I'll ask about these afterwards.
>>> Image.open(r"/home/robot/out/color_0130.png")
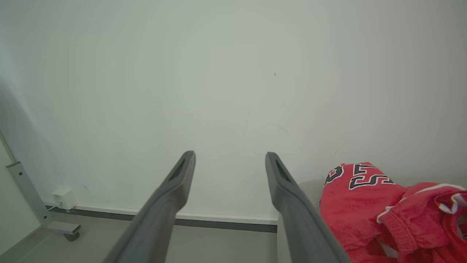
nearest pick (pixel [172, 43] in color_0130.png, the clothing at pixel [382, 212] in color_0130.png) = clothing at pixel [382, 212] in color_0130.png
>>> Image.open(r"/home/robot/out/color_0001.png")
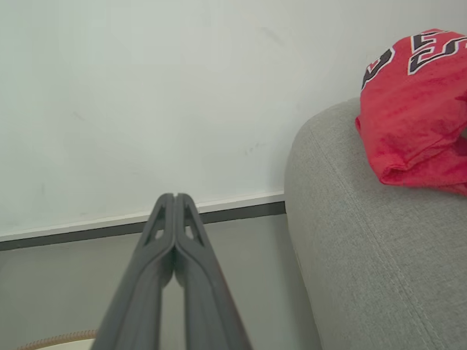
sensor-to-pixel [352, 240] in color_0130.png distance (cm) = 23
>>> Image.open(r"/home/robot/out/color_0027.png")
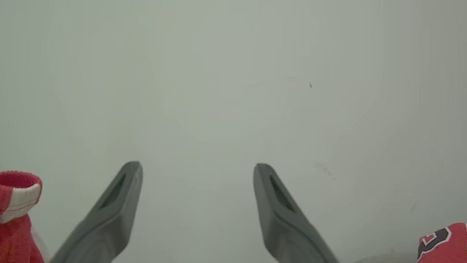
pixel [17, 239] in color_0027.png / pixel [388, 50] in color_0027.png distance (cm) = 58
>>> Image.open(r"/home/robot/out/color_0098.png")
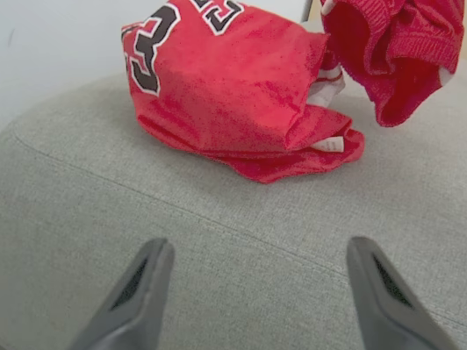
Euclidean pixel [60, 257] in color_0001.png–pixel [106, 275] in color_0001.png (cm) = 20
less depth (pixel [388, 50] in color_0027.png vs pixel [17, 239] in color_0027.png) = pixel [17, 239] in color_0027.png
